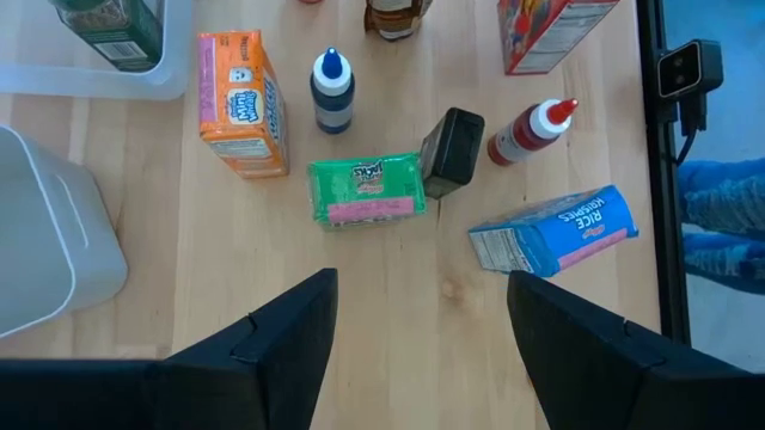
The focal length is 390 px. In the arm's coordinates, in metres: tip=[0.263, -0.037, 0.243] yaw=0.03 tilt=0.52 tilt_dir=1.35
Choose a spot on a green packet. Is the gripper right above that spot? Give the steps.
Green packet: pixel (367, 190)
Spot straight below the gripper: (361, 280)
Gap right in the picture ≈ -0.005 m
Gap up in the picture ≈ 0.055 m
Picture right, in the arm's axes = (cos(yaw), sin(yaw)) = (cos(0.03), sin(0.03)) = (1.000, 0.030)
Picture up, in the arm's axes = (-sin(yaw), cos(yaw)) = (-0.030, 1.000)
Move = gap right × picture right + gap up × picture up = -0.005 × (1.000, 0.030) + 0.055 × (-0.030, 1.000) = (-0.007, 0.055) m
Goal = tip + move = (0.263, -0.037) + (-0.007, 0.055) = (0.256, 0.018) m
Distance to move = √((-0.007)² + 0.055²) = 0.055 m
Lined up (within 0.02 m)? 0.055 ≥ 0.02, so no
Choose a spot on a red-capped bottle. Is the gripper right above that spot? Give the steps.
Red-capped bottle: pixel (538, 127)
Spot straight below the gripper: (361, 280)
Gap right in the picture ≈ 0.130 m
Gap up in the picture ≈ 0.116 m
Picture right, in the arm's axes = (cos(yaw), sin(yaw)) = (cos(0.03), sin(0.03)) = (1.000, 0.030)
Picture up, in the arm's axes = (-sin(yaw), cos(yaw)) = (-0.030, 1.000)
Move = gap right × picture right + gap up × picture up = 0.130 × (1.000, 0.030) + 0.116 × (-0.030, 1.000) = (0.127, 0.120) m
Goal = tip + move = (0.263, -0.037) + (0.127, 0.120) = (0.390, 0.083) m
Distance to move = √(0.127² + 0.120²) = 0.175 m
Lined up (within 0.02 m)? 0.175 ≥ 0.02, so no
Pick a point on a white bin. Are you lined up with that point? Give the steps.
White bin: pixel (43, 288)
Spot straight below the gripper: (361, 280)
Gap right in the picture ≈ -0.267 m
Gap up in the picture ≈ -0.005 m
Picture right, in the arm's axes = (cos(yaw), sin(yaw)) = (cos(0.03), sin(0.03)) = (1.000, 0.030)
Picture up, in the arm's axes = (-sin(yaw), cos(yaw)) = (-0.030, 1.000)
Move = gap right × picture right + gap up × picture up = -0.267 × (1.000, 0.030) + (-0.005) × (-0.030, 1.000) = (-0.267, -0.013) m
Goal = tip + move = (0.263, -0.037) + (-0.267, -0.013) = (-0.004, -0.050) m
Distance to move = √((-0.267)² + (-0.013)²) = 0.267 m
Lined up (within 0.02 m)? 0.267 ≥ 0.02, so no
